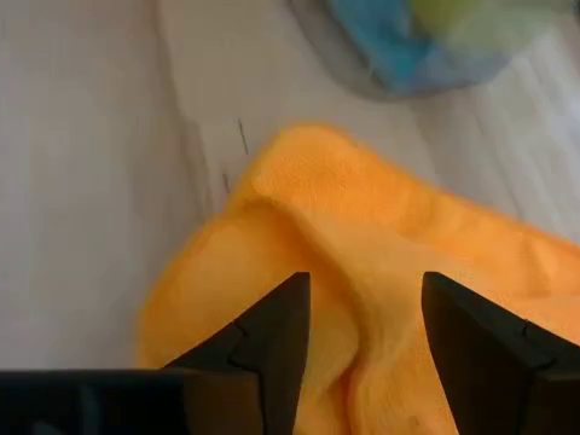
Question: For a straight-on approach to the orange towel near [331, 216], what lateral and vertical repositioning does the gripper need first in mm?
Answer: left by 12mm and up by 6mm

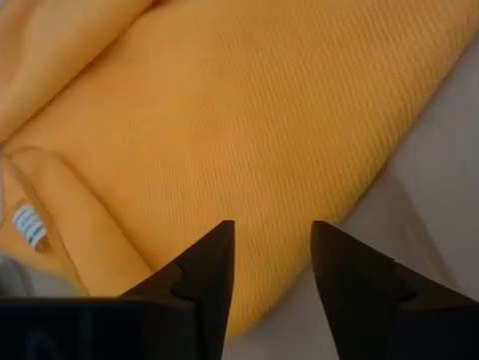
Question: For a straight-on approach to the orange microfiber towel near [178, 114], what lateral and vertical repositioning does the gripper need first in mm?
Answer: left by 44mm and up by 34mm

